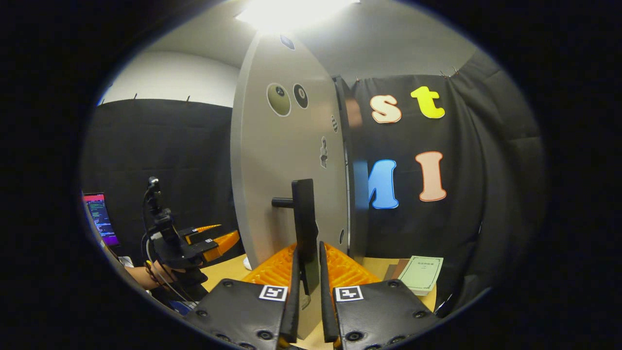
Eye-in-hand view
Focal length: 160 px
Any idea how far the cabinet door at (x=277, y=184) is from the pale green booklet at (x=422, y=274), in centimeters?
64.1

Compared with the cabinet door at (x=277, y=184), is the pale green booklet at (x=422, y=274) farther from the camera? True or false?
true

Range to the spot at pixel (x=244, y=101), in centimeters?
10.8

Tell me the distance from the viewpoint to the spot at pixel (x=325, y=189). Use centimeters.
25.7

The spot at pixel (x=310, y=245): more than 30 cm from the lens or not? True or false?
false

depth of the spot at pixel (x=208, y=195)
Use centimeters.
95.4

